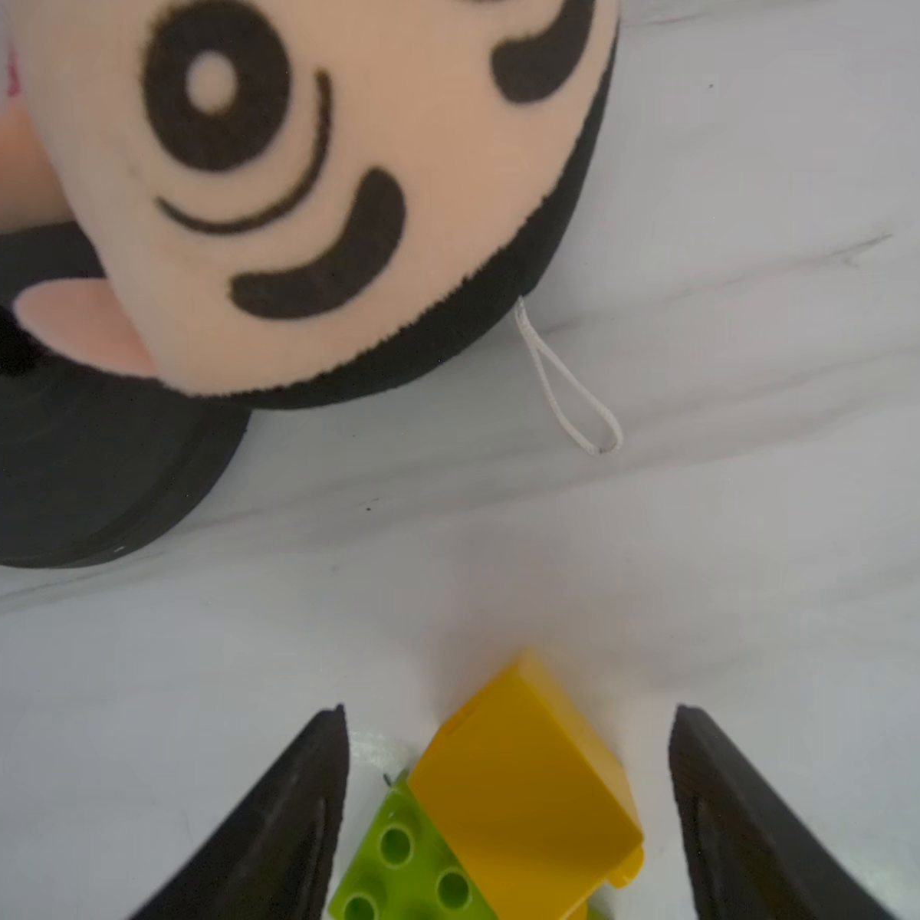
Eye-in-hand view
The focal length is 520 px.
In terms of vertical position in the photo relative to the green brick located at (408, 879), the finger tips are further up.
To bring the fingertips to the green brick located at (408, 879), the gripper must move 2.4cm left, 5.1cm down and 0.3cm forward.
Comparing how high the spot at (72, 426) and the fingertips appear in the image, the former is higher.
